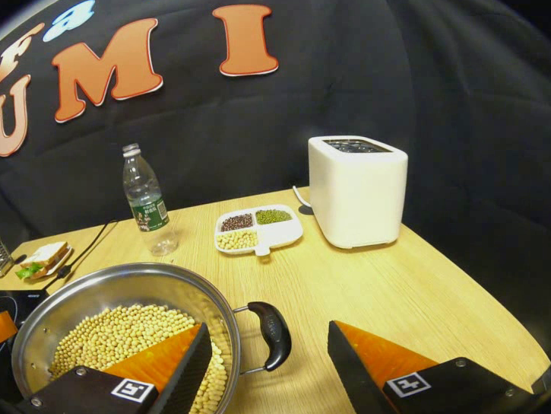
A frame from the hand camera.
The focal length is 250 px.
Estimate depth: the surface at x=111, y=361.
Options: 11.3 inches | 6.3 inches

6.3 inches

Could you check if the surface at x=213, y=240 is closer to the camera than 10 inches?
Options: Yes | No

No

Quick one: the surface at x=99, y=268 or the surface at x=391, y=144, which is farther out from the camera?
Options: the surface at x=99, y=268 | the surface at x=391, y=144

the surface at x=391, y=144

the surface at x=204, y=350 further from lens than the surface at x=327, y=320
Options: No | Yes

No

Distance from the surface at x=445, y=297 to the surface at x=99, y=268?
Options: 22.1 inches | 14.0 inches | 8.8 inches

22.1 inches

Work out how far the surface at x=445, y=297 is from the camera's viewpoint.
Options: 12.5 inches | 8.8 inches

8.8 inches

Find the distance between the surface at x=391, y=144 and the surface at x=213, y=240.
Options: 6.0 inches | 3.0 inches | 12.0 inches | 24.1 inches

24.1 inches

